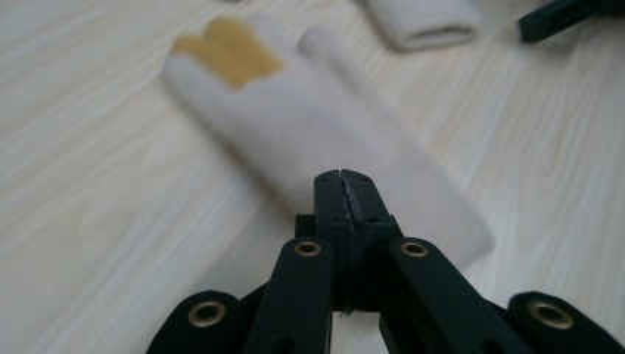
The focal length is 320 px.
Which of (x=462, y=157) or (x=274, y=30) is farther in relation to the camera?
(x=274, y=30)

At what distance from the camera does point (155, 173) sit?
0.16 metres

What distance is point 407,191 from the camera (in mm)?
166

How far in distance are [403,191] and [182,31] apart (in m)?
0.17

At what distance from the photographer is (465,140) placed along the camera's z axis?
0.19 meters

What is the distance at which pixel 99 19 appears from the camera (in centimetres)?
20.5

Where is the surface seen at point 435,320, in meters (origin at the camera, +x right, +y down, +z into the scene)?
(0.020, 0.024, 0.053)

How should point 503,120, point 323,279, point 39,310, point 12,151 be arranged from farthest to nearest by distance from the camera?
point 503,120, point 12,151, point 39,310, point 323,279

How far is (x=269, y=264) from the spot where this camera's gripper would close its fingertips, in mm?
54

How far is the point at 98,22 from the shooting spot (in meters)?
0.20

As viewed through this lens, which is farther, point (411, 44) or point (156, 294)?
point (411, 44)

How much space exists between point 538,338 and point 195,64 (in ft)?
0.62

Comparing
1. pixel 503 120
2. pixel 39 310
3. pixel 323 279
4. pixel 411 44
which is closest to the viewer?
pixel 323 279

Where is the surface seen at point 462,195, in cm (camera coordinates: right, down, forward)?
(8.0, 1.0, 17.1)

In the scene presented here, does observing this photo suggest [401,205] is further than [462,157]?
No

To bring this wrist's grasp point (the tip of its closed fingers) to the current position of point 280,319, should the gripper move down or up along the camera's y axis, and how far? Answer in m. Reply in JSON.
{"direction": "down", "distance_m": 0.016}

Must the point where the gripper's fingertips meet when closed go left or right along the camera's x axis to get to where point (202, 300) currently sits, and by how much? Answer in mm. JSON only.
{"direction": "left", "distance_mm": 30}

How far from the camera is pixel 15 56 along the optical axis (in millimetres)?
185

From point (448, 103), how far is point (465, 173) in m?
0.05

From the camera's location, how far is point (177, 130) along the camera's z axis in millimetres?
173

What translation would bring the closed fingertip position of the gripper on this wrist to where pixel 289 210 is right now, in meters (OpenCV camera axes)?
(-0.021, 0.009, 0.044)

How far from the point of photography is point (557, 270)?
15.8cm

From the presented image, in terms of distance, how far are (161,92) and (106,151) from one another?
4.5cm

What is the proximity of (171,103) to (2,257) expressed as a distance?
0.336 ft

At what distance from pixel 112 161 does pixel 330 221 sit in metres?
0.13

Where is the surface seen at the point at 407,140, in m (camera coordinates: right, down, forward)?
(0.054, -0.021, 0.183)

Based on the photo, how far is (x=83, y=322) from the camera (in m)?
0.13
